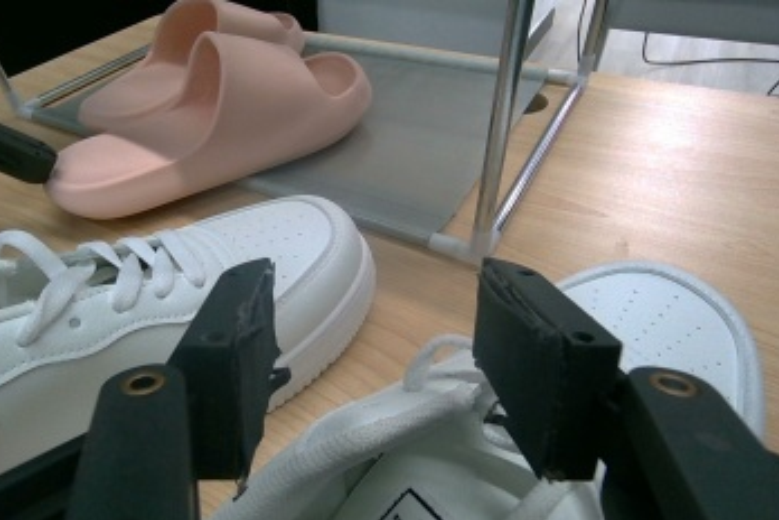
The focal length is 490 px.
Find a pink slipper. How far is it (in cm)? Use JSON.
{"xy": [267, 106], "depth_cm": 34.0}
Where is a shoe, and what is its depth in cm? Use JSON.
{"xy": [1, 335], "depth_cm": 14.8}
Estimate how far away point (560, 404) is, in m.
0.07
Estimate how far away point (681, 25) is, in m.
1.41
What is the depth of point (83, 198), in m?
0.32
